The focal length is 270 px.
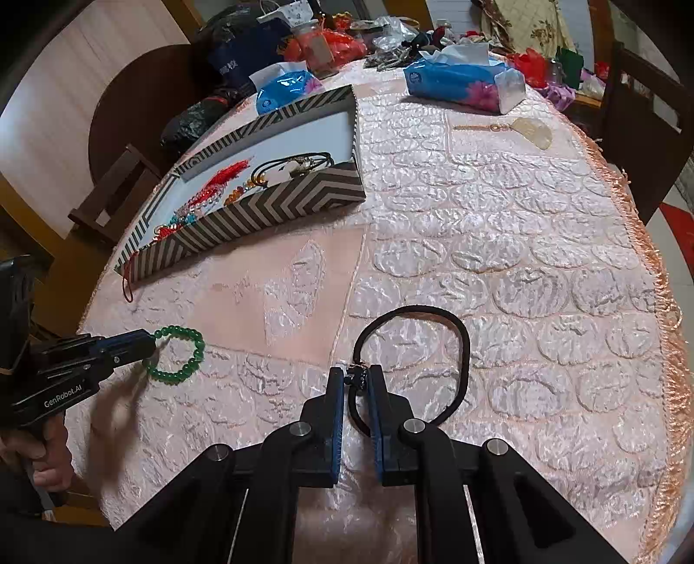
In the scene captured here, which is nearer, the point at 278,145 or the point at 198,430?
the point at 198,430

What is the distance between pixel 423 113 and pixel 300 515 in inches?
14.52

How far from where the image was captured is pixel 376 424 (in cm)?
8.2

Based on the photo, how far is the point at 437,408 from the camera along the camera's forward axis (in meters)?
0.110

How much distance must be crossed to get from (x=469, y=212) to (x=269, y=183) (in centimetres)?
17.4

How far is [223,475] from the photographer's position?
0.053 m

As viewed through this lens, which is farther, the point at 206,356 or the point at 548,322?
the point at 206,356

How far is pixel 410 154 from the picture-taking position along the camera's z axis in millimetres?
202

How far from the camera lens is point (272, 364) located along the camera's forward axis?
14.8 centimetres

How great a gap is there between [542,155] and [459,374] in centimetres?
20.5

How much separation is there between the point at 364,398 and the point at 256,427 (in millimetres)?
63

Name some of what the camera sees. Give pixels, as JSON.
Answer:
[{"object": "chain", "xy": [528, 129]}, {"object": "black hair tie", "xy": [459, 347]}]

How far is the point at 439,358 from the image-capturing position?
0.121 metres

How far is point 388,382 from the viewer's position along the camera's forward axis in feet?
0.405

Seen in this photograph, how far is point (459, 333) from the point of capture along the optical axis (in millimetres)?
123

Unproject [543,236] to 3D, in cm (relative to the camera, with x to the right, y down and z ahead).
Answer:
(11.9, -4.4, 12.8)

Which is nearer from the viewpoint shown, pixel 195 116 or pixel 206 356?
pixel 206 356

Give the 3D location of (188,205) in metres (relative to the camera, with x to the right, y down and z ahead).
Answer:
(-0.206, -0.132, 0.282)
